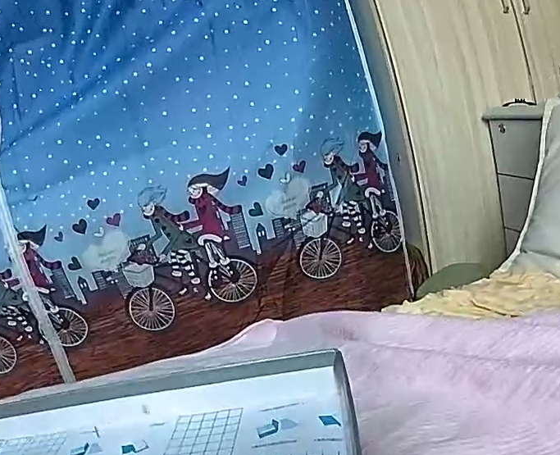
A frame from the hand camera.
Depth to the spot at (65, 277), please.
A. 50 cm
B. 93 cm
B. 93 cm
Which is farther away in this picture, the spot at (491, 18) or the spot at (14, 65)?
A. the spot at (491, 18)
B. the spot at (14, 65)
A. the spot at (491, 18)
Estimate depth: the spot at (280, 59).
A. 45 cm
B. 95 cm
B. 95 cm
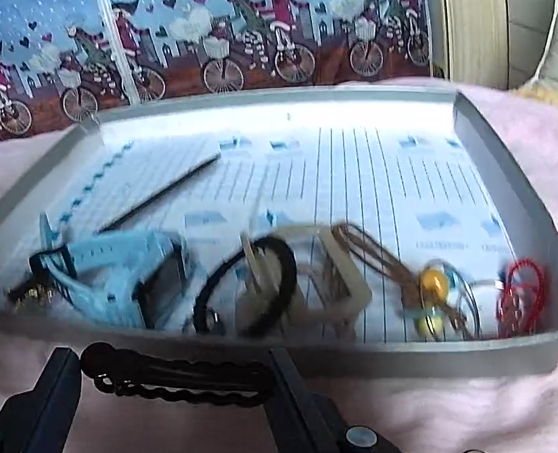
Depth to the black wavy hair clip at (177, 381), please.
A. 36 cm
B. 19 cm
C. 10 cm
C. 10 cm
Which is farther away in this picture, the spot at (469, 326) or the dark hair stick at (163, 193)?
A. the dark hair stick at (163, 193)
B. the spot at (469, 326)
A. the dark hair stick at (163, 193)
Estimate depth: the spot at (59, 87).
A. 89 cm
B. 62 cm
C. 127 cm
A. 89 cm
